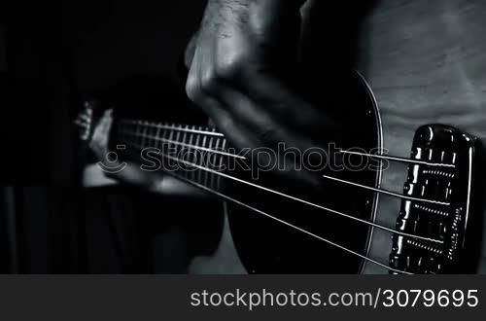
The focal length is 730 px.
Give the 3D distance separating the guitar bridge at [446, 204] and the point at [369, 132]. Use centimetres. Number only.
7.0
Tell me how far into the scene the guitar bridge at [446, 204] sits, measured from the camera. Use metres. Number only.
0.366
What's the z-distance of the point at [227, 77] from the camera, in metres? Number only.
0.440
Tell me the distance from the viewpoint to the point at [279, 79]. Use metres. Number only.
0.429
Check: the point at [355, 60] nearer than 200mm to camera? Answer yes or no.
no
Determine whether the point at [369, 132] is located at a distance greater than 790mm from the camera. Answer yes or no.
no
